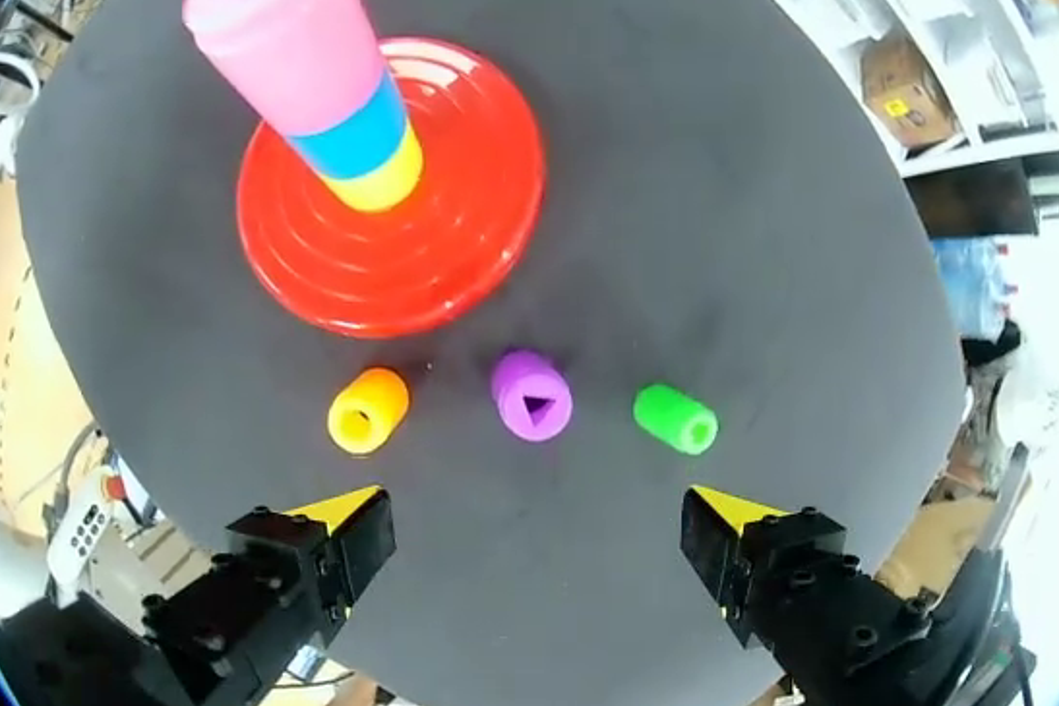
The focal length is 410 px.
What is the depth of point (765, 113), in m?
0.237
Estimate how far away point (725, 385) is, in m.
0.251
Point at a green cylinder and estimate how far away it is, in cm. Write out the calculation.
Pixel: (678, 420)
Opposite edges: (662, 439), (687, 397)
Apparent size = sqrt((687 - 662)^2 + (439 - 397)^2) = 49 px
Actual size ≈ 2.5 cm
Depth = focal length * actual size / apparent size = 410 * 2.5 / 49 = 20.9 cm
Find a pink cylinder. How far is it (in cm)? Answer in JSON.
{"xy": [302, 78], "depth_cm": 6.5}
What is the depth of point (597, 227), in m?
0.223
